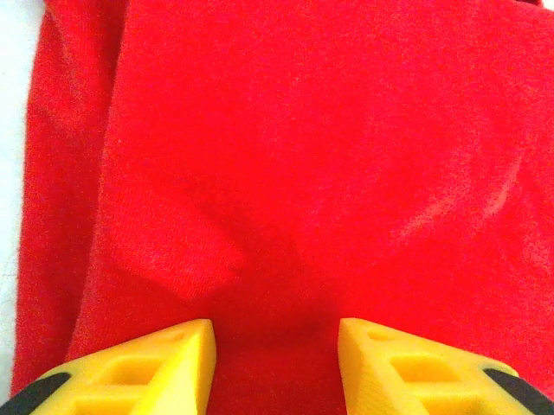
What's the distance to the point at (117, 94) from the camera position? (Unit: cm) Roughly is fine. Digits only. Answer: 9
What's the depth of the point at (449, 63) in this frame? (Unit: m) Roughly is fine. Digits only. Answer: 0.13
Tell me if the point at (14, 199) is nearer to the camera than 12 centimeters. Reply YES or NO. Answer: YES.
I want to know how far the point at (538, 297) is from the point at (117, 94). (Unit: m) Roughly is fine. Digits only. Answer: 0.16
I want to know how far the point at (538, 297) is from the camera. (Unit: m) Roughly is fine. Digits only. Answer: 0.13
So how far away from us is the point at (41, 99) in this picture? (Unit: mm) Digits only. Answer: 87
